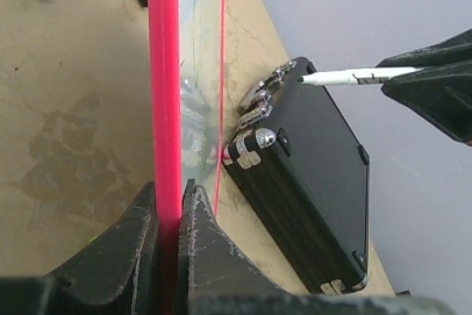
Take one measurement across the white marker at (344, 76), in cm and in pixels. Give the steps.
Physical span ~ 6.5 cm
Edge pixels: (301, 78), (403, 75)
Apparent span = sqrt((403 - 301)**2 + (78 - 75)**2) = 102 px
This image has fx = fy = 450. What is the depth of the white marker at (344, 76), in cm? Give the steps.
Depth = focal length * physical span / apparent span = 450 * 6.5 / 102 = 28.7 cm
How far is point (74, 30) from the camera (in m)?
0.375
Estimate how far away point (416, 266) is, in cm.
75.5
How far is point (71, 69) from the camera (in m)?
0.351
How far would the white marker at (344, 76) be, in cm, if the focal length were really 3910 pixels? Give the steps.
Depth = focal length * physical span / apparent span = 3910 * 6.5 / 102 = 249.2 cm
